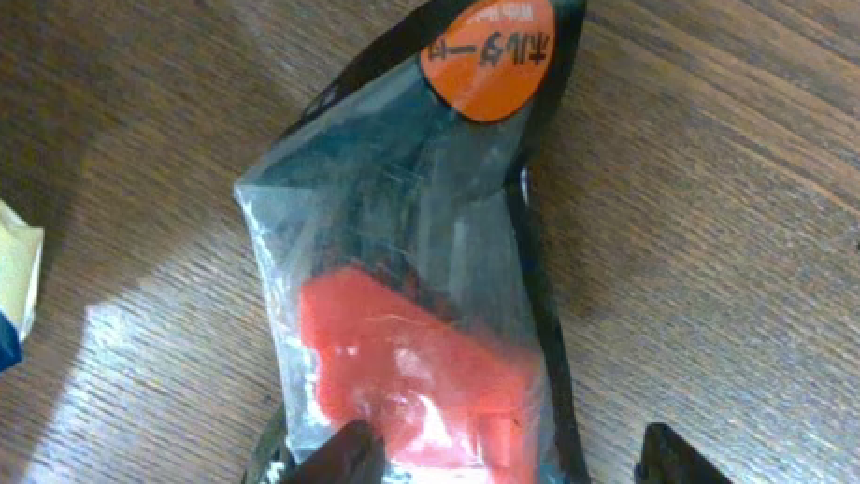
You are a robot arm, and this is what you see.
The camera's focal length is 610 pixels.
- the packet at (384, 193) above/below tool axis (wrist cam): Up 4 cm
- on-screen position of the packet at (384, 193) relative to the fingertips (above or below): Above
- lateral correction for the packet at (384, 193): Left
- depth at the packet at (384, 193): 9 cm
